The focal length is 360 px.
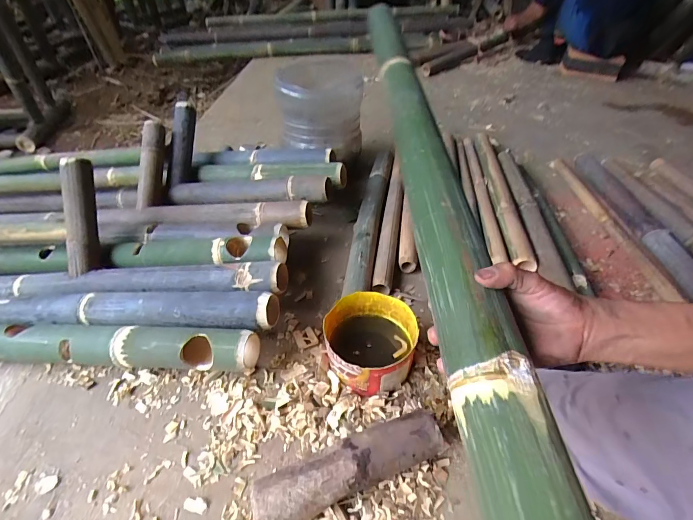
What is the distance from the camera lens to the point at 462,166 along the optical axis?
38.01 inches

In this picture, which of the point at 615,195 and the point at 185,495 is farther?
the point at 615,195

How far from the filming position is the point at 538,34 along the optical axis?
1.467 meters

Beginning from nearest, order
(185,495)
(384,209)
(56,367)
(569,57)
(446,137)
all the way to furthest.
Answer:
1. (185,495)
2. (56,367)
3. (384,209)
4. (446,137)
5. (569,57)

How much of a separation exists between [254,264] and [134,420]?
12.17 inches

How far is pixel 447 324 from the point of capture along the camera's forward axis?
301 millimetres

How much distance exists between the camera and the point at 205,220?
31.72 inches

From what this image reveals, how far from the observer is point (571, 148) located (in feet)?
3.507

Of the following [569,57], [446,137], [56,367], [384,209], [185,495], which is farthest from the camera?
[569,57]

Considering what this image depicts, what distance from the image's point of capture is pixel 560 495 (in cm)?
21.1

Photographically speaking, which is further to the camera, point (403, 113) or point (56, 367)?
point (56, 367)

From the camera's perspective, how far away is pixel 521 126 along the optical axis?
1.205m

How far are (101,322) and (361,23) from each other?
6.439ft

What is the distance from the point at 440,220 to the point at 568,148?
3.142 ft

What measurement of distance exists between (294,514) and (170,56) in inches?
101.03

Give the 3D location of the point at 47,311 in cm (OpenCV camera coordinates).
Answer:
(-53.3, 9.2, 64.6)

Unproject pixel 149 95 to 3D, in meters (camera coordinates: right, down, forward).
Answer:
(-1.162, -0.969, 2.138)

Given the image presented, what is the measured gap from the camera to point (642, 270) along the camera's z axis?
743 mm

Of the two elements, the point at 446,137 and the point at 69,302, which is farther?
the point at 446,137

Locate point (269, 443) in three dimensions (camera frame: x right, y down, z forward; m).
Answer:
(-0.117, 0.277, 0.548)

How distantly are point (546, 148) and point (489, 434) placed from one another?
3.644 feet

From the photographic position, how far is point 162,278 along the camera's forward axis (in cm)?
67.1

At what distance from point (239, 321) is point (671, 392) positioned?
0.563 meters
